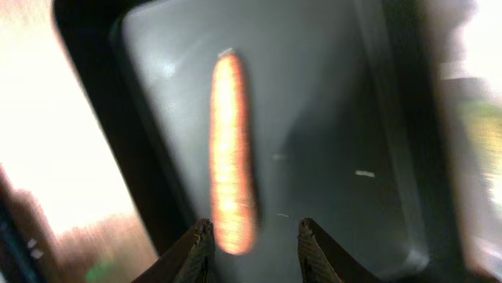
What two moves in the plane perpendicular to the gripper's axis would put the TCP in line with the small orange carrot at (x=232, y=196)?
12mm left and 31mm down

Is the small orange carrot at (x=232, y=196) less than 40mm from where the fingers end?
no

